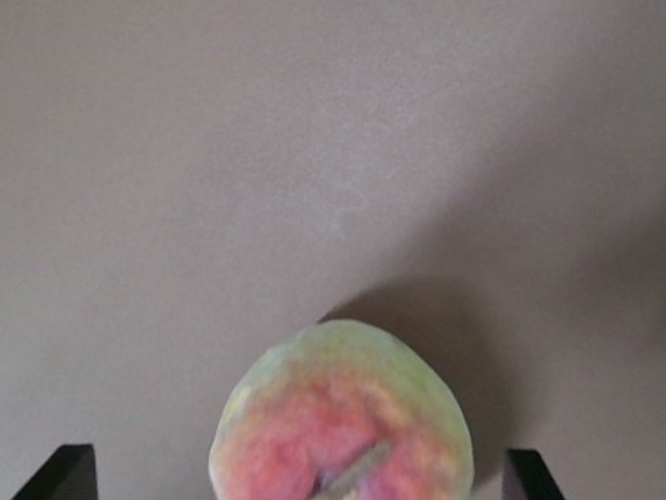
The peach within 60 millimetres of the fingers' ends?
yes
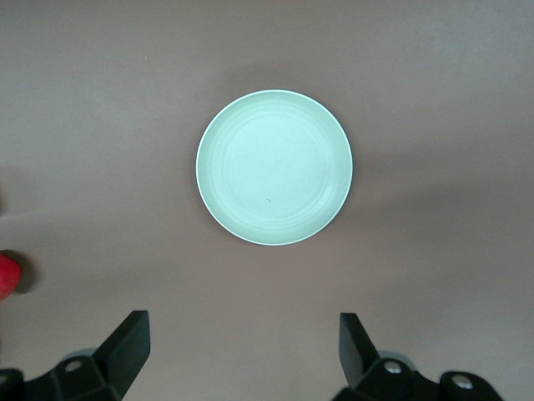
The pale green plate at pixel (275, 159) within 600 millimetres of the fingers' ends?
yes
